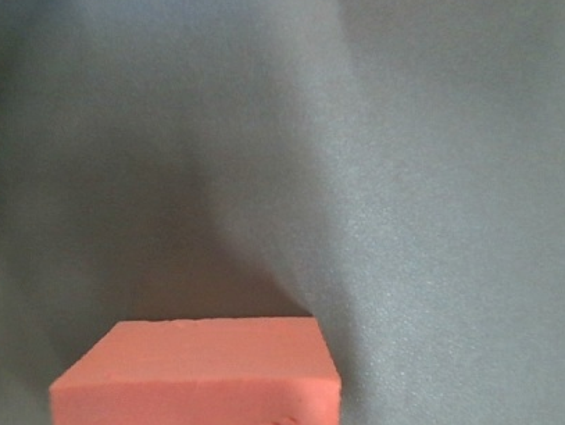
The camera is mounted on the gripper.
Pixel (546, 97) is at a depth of 17.1 cm.
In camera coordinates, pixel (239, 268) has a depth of 16.7 cm.
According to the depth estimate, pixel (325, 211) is 16.8 cm from the camera.
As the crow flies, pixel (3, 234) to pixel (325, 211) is 10.1 cm.
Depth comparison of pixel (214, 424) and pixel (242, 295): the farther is pixel (242, 295).
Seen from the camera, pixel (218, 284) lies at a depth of 16.7 cm.
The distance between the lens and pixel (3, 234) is 16.3 cm.
